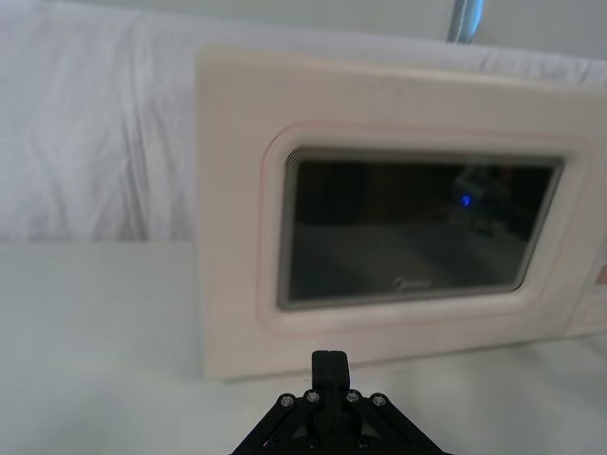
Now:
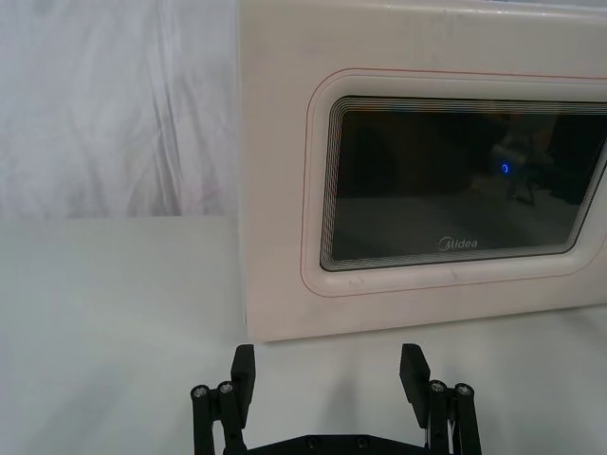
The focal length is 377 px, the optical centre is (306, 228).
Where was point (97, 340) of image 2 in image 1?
[48, 377]
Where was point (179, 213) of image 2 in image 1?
[147, 238]
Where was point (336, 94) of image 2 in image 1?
[290, 146]
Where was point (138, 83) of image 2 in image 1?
[108, 108]
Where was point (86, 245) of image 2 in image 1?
[46, 272]
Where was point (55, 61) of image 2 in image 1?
[21, 82]
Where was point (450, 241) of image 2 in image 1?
[405, 281]
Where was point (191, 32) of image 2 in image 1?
[163, 60]
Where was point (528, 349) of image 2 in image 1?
[478, 384]
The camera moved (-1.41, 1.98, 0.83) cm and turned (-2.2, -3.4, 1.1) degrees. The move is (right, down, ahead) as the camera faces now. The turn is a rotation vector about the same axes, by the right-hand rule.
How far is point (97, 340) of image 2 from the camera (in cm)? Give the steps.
Match in image 1: (48, 377)
Lens distortion: small
Corrected for the turn = (48, 377) rotated by (2.2, 3.4, -1.1) degrees = (85, 360)
Parallax in y = 360 - 340 = 20 px
Pixels from centre = 360 - 228 = 132 px
Depth = (focal length * move down - pixels from centre * move ahead) / parallax = (377 * 1.98 - 132 * 0.83) / 20 = (746.46 - 109.56) / 20 = 636.9 / 20 = 31.8 cm
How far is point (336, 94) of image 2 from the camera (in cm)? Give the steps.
Match in image 1: (290, 146)
Lens distortion: small
Corrected for the turn = (290, 146) rotated by (2.2, 3.4, -1.1) degrees = (311, 131)
Parallax in y = 131 - 94 = 37 px
Pixels from centre = 131 - 228 = -97 px
Depth = (focal length * move down - pixels from centre * move ahead) / parallax = (377 * 1.98 - (-97) * 0.83) / 37 = (746.46 - (-80.51)) / 37 = 826.97 / 37 = 22.4 cm
